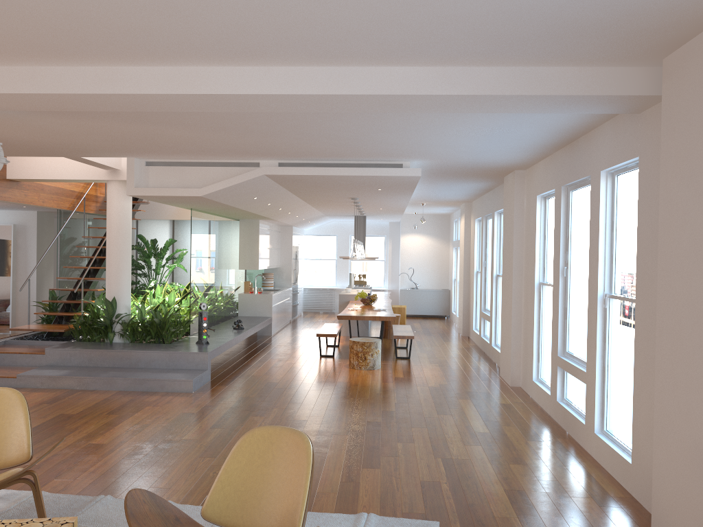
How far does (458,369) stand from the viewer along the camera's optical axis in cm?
871

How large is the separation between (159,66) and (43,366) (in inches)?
206

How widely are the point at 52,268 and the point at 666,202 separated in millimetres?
11728

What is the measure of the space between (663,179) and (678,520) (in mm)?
1889

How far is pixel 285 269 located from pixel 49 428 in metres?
9.07

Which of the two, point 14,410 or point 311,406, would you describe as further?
point 311,406

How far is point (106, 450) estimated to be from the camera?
494cm

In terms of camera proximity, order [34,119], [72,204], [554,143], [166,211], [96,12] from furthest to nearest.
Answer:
[166,211] > [72,204] > [554,143] > [34,119] > [96,12]

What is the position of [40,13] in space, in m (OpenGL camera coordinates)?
(-1.55, 1.24, -3.02)

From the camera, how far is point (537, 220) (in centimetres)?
698

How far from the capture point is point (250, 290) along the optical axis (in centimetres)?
1214

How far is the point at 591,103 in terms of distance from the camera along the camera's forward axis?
3.92 meters

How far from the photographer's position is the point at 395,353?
10006 millimetres

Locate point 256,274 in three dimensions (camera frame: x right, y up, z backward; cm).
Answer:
(-213, -24, -1364)

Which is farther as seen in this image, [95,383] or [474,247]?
[474,247]

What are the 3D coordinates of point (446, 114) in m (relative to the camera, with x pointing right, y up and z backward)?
(0.73, 1.14, -4.66)

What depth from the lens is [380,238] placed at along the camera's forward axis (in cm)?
1700

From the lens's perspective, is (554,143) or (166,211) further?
(166,211)

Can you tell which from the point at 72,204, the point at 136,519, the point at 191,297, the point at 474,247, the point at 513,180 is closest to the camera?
the point at 136,519

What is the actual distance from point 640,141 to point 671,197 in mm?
881

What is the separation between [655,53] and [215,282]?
810 cm

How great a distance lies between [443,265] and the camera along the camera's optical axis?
53.3 feet

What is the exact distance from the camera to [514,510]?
3.91 m
